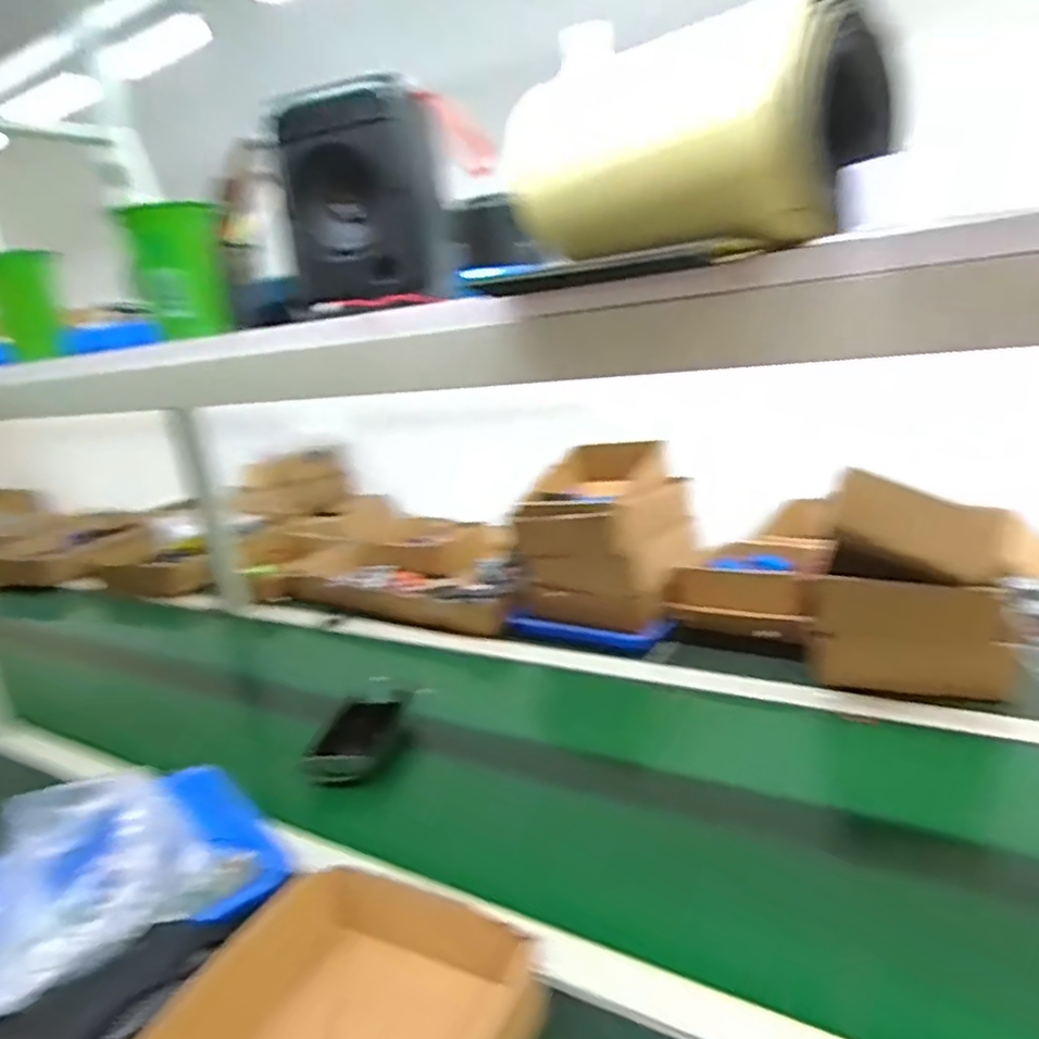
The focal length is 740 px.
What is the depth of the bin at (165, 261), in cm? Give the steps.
Endpoints: (164, 201), (181, 340)
True size ≈ 13.1 cm
Size in pixels = sqrt((181 - 164)^2 + (340 - 201)^2) = 140 px
Depth = focal length * true size / size in pixels = 740 * 13.1 / 140 = 69.2 cm
